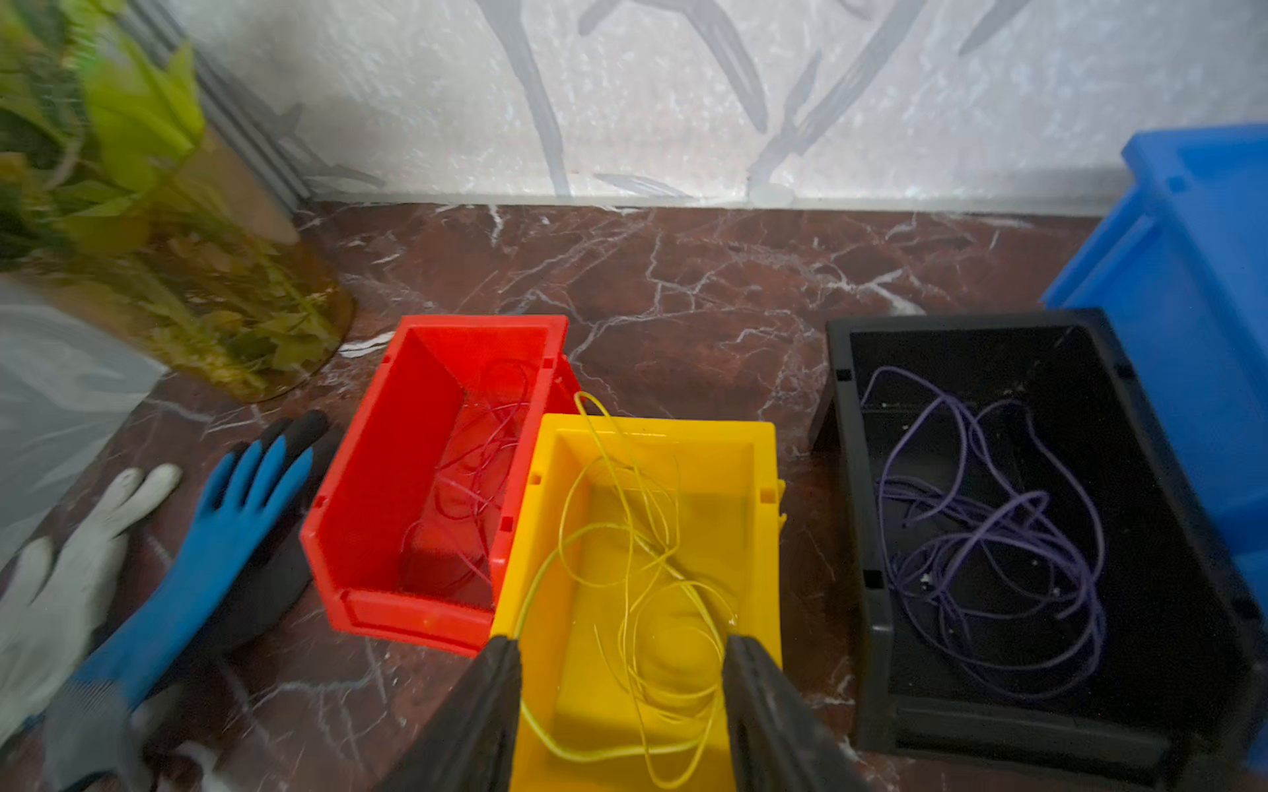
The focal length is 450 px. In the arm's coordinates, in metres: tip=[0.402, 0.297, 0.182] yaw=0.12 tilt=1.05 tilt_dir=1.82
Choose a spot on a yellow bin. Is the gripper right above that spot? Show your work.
Yellow bin: at (706, 457)
Spot straight below the gripper: (691, 684)
Gap right in the picture ≈ 0.020 m
Gap up in the picture ≈ 0.093 m
Picture right, in the arm's axes = (cos(yaw), sin(yaw)) = (cos(0.12), sin(0.12)) = (0.993, 0.120)
Picture up, in the arm's axes = (-sin(yaw), cos(yaw)) = (-0.120, 0.993)
Move = gap right × picture right + gap up × picture up = 0.020 × (0.993, 0.120) + 0.093 × (-0.120, 0.993) = (0.009, 0.095) m
New position = tip + move = (0.402, 0.297) + (0.009, 0.095) = (0.411, 0.392) m
Distance to move = √(0.009² + 0.095²) = 0.095 m
Lined up (within 0.02 m)? 0.095 ≥ 0.02, so no
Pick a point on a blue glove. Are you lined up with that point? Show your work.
Blue glove: at (257, 480)
Spot straight below the gripper: (691, 684)
Gap right in the picture ≈ -0.304 m
Gap up in the picture ≈ 0.118 m
Picture right, in the arm's axes = (cos(yaw), sin(yaw)) = (cos(0.12), sin(0.12)) = (0.993, 0.120)
Picture up, in the arm's axes = (-sin(yaw), cos(yaw)) = (-0.120, 0.993)
Move = gap right × picture right + gap up × picture up = -0.304 × (0.993, 0.120) + 0.118 × (-0.120, 0.993) = (-0.316, 0.081) m
New position = tip + move = (0.402, 0.297) + (-0.316, 0.081) = (0.086, 0.378) m
Distance to move = √((-0.316)² + 0.081²) = 0.326 m
Lined up (within 0.02 m)? 0.326 ≥ 0.02, so no
